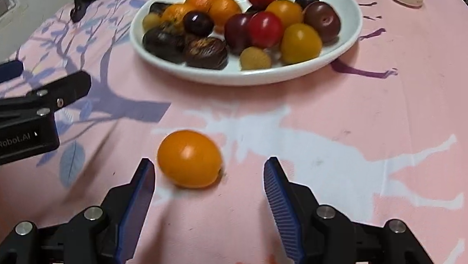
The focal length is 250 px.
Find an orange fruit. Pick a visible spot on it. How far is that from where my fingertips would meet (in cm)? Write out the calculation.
Where the fingertips would meet: pixel (213, 169), depth ≈ 12.9 cm
Orange fruit: pixel (188, 157), depth ≈ 14.5 cm
Forward = object depth - fingertip depth = 14.5 - 12.9 = 1.6 cm
Right of the fingertips ≈ -1.4 cm
Down from the fingertips ≈ -0.3 cm
Total distance = √(forward² + right² + down²) = √(1.6² + (-1.4)² + (-0.3)²) = 2.1 cm
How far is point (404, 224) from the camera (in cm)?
6.3
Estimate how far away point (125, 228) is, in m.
0.074
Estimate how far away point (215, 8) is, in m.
0.255
